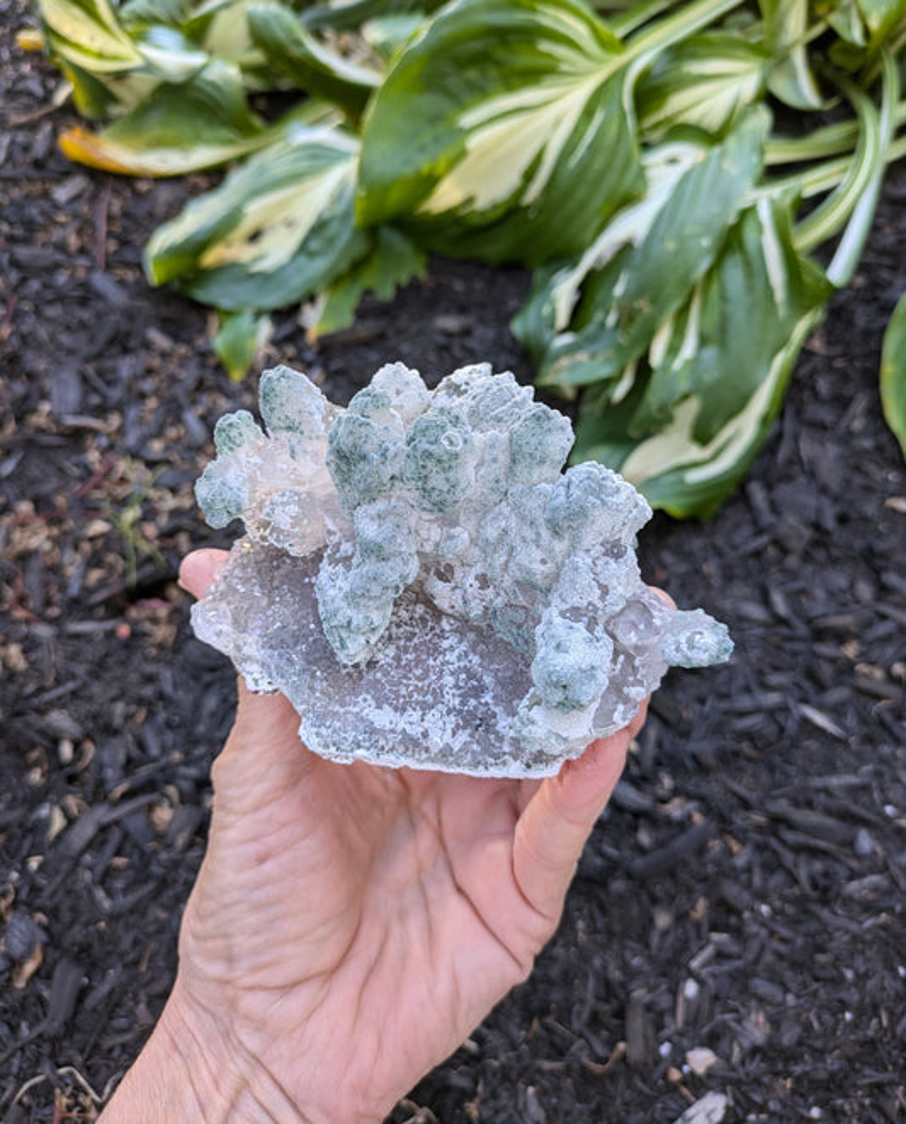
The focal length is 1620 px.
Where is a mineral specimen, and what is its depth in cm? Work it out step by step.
Pixel: (437, 573)
Endpoints: (208, 466), (718, 660)
Apparent span = √((718 - 208)² + (660 - 466)²) = 546 px
True span ≈ 13.3 cm
Depth = focal length · true span / apparent span = 1620 · 13.3 / 546 = 39.5 cm
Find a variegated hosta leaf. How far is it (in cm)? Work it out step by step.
Pixel: (713, 373)
Endpoints: (641, 488), (787, 206)
Apparent span = √((787 - 641)² + (488 - 206)²) = 318 px
True span ≈ 10.9 cm
Depth = focal length · true span / apparent span = 1620 · 10.9 / 318 = 55.5 cm
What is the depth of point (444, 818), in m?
0.49
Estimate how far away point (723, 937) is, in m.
0.54
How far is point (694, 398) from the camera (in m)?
0.56
